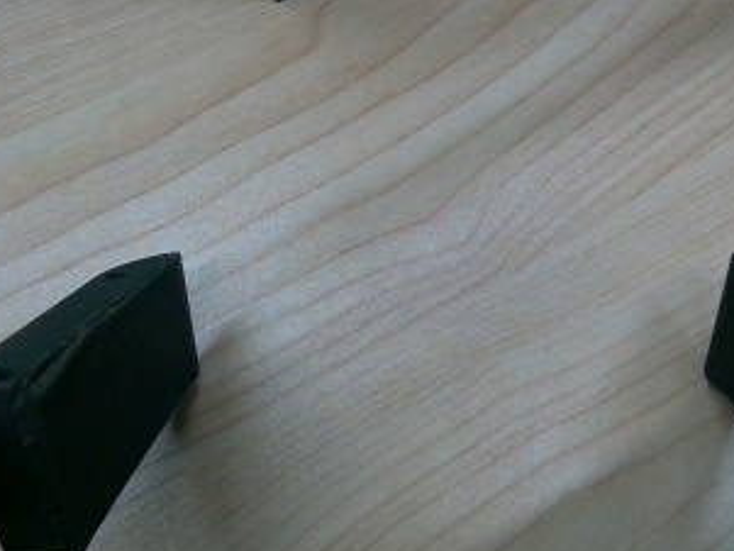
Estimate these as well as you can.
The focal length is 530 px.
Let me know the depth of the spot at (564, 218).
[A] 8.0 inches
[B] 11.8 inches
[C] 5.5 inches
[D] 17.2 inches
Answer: [C] 5.5 inches
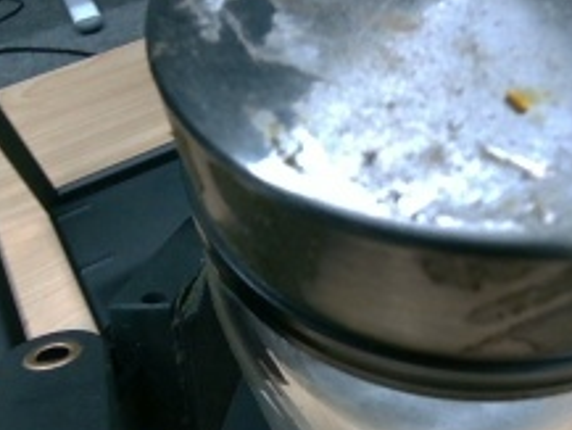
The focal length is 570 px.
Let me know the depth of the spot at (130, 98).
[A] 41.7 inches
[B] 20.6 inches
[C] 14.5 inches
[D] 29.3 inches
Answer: [C] 14.5 inches
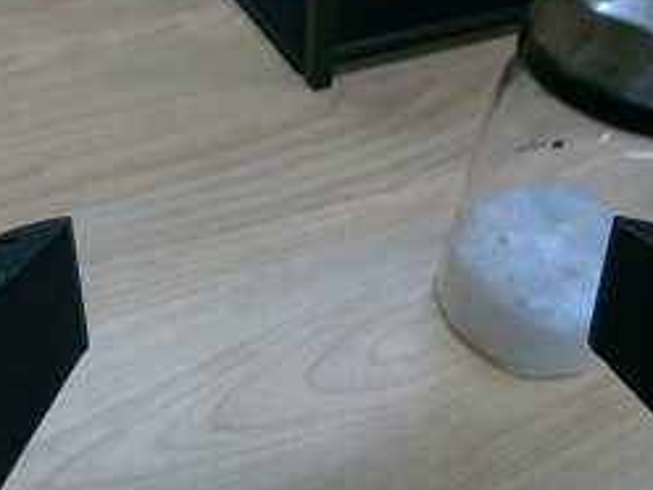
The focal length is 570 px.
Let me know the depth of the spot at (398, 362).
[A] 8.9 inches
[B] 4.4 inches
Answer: [A] 8.9 inches
